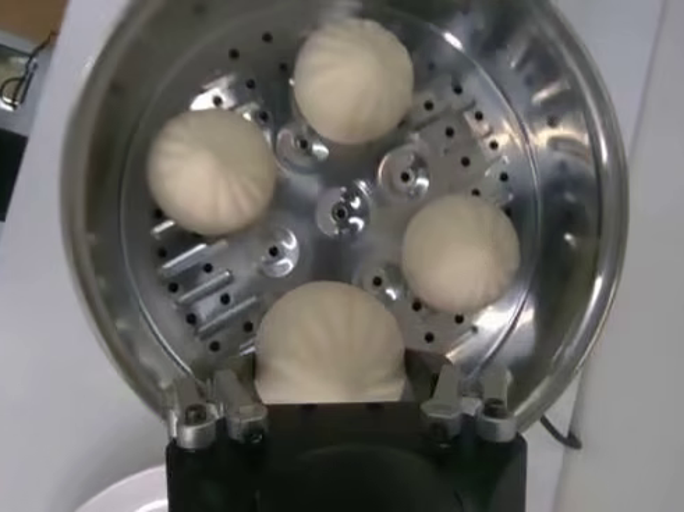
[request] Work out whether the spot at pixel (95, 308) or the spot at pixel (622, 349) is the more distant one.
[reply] the spot at pixel (622, 349)
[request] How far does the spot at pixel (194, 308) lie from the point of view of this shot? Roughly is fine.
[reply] approximately 0.29 m
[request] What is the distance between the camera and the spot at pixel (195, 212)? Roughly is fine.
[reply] approximately 0.26 m
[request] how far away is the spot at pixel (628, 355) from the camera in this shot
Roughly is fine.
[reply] approximately 0.49 m
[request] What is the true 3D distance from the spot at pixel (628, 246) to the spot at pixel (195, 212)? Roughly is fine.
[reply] approximately 0.46 m
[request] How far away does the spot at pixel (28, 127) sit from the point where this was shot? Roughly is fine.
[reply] approximately 0.87 m
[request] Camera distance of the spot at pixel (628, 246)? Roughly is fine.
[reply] approximately 0.50 m
